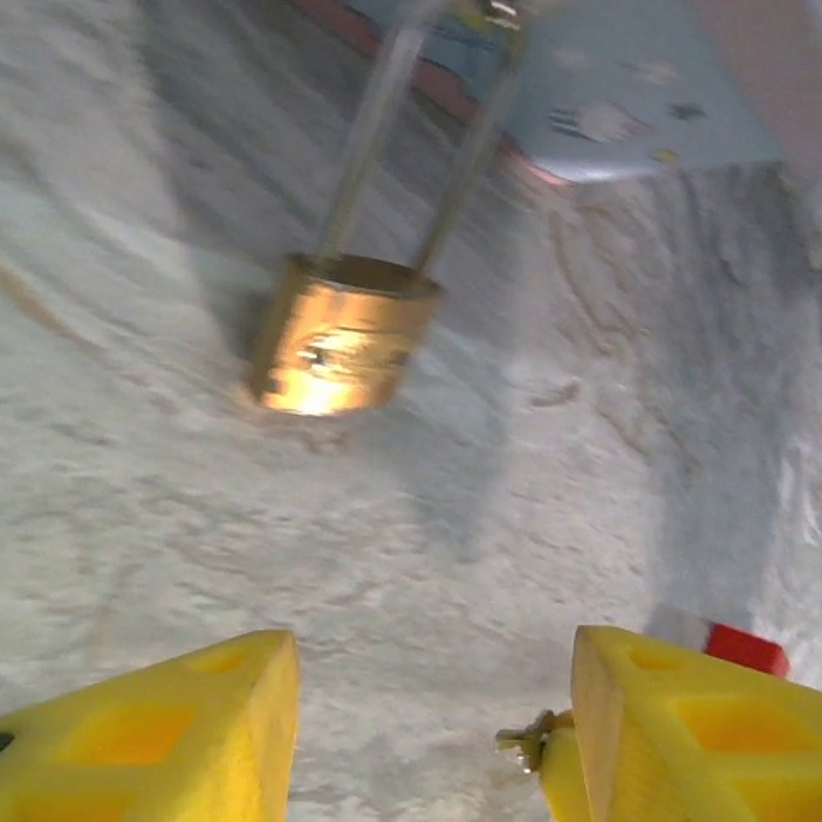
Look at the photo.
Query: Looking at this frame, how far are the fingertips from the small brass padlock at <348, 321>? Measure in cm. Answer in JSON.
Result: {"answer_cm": 5.4}
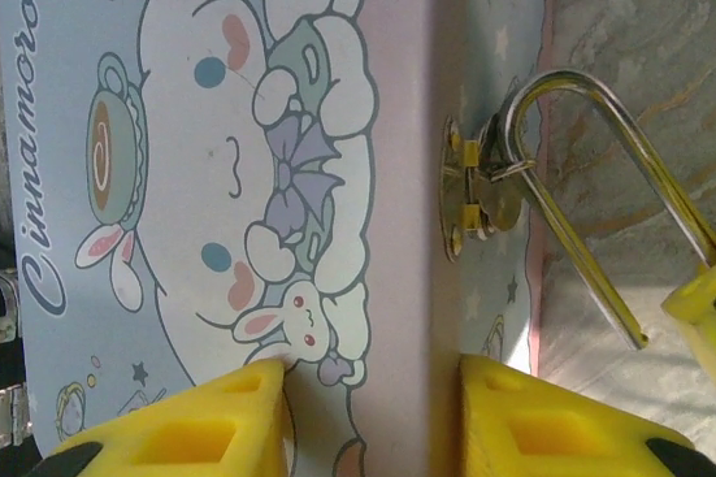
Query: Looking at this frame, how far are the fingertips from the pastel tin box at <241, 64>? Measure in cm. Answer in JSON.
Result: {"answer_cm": 6.4}
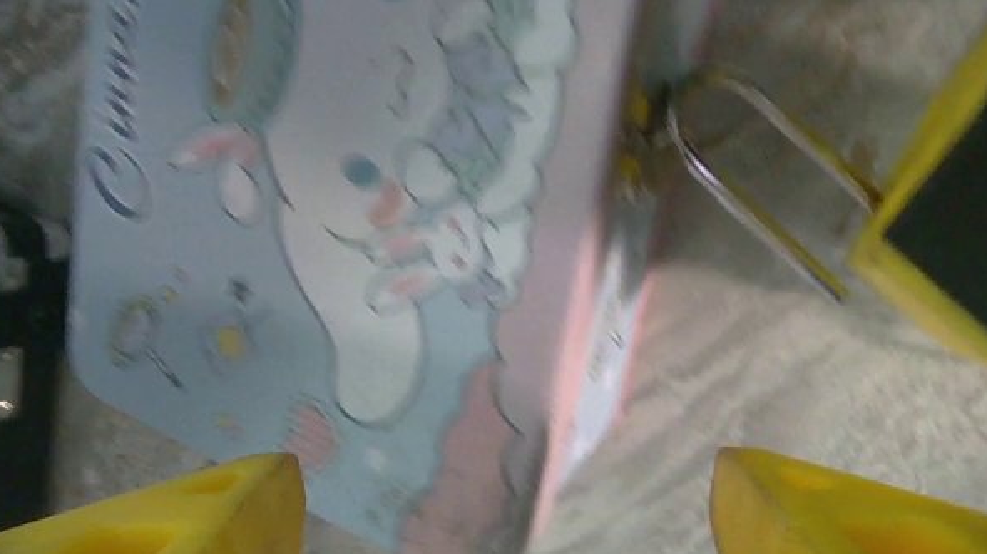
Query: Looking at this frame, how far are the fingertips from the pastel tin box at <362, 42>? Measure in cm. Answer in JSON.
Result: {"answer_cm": 8.1}
